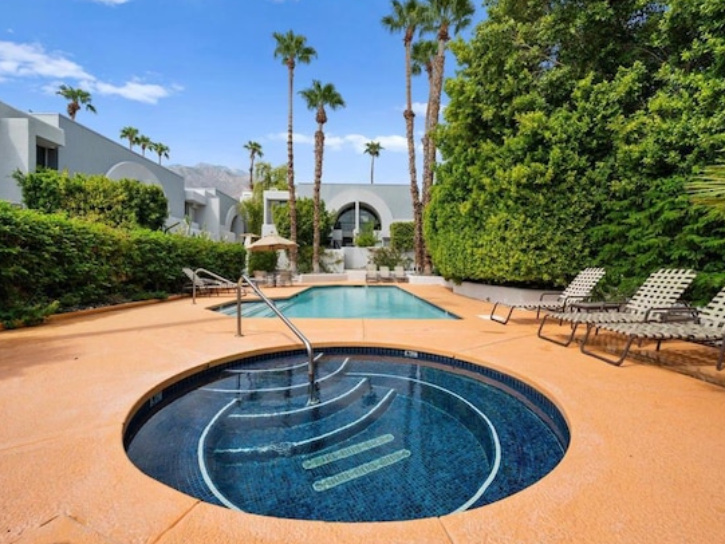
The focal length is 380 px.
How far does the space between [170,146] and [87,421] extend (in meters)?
56.7

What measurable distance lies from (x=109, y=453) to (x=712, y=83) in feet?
28.8

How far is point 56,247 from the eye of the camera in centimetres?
706

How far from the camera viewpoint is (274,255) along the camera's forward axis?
22233 millimetres

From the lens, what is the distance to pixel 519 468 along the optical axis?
2687mm

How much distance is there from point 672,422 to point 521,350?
2.13 meters

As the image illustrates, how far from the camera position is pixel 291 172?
2096 centimetres

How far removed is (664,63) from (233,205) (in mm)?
42782

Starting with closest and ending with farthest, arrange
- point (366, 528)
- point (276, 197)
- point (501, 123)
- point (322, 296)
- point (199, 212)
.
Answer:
point (366, 528), point (501, 123), point (322, 296), point (276, 197), point (199, 212)

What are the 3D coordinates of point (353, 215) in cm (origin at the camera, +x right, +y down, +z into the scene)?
(-96, -572, 3844)

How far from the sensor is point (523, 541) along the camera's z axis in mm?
1544

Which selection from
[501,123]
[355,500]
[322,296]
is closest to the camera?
[355,500]

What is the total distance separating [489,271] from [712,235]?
4.53m

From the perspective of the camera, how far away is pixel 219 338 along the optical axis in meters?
5.46

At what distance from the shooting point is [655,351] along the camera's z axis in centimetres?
472

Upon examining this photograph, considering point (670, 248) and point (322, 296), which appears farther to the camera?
point (322, 296)

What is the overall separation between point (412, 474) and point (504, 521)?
3.26ft

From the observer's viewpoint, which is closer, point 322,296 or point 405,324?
point 405,324

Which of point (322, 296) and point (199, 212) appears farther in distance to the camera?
point (199, 212)

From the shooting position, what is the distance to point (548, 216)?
855 cm

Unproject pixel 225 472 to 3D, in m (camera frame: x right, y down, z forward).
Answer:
(-0.92, 1.34, 2.57)

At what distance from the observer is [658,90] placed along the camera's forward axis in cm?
752

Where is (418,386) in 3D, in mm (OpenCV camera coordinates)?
(632, 1291, 4329)
